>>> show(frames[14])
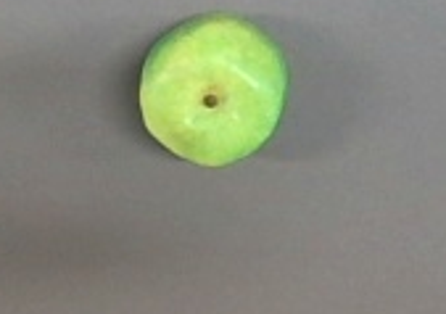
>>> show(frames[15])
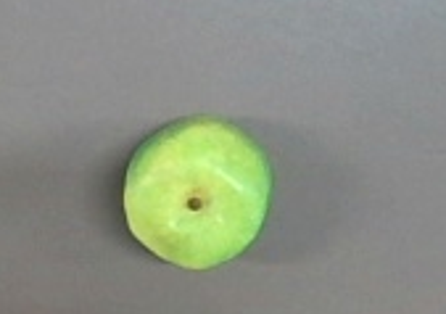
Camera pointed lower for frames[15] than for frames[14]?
no

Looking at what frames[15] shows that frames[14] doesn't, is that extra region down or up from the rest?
up

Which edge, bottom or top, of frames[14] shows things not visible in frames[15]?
bottom

